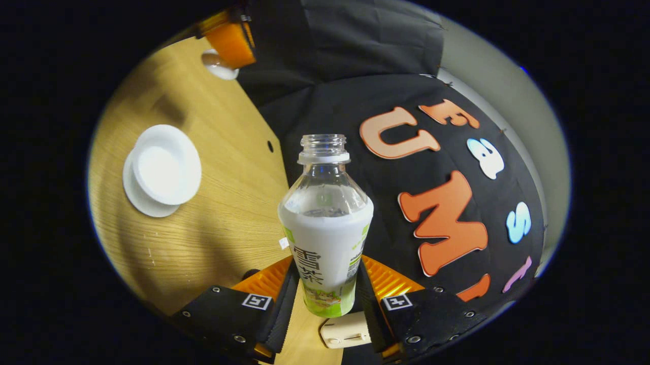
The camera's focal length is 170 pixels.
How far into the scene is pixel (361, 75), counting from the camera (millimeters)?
Looks like 671 millimeters.
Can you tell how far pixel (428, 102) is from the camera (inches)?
That's 24.3 inches.
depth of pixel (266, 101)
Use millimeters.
Roughly 688 millimeters.
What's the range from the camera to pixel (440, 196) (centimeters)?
It's roughly 42.4 centimeters from the lens.
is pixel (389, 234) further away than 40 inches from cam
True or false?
False
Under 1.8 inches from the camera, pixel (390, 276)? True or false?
False
